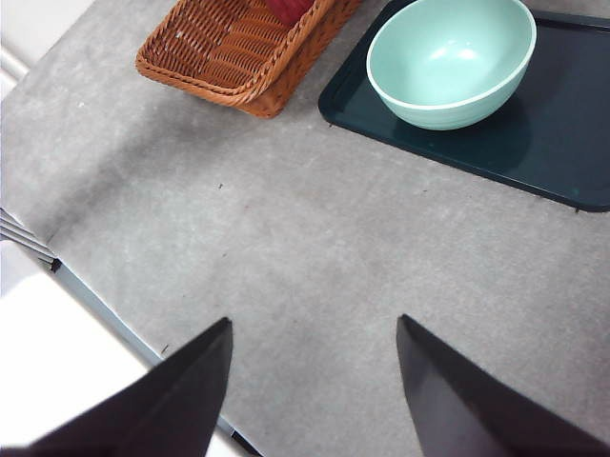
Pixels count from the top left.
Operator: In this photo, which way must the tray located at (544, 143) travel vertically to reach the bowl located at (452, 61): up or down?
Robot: Up.
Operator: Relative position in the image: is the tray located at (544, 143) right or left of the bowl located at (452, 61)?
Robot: Right.
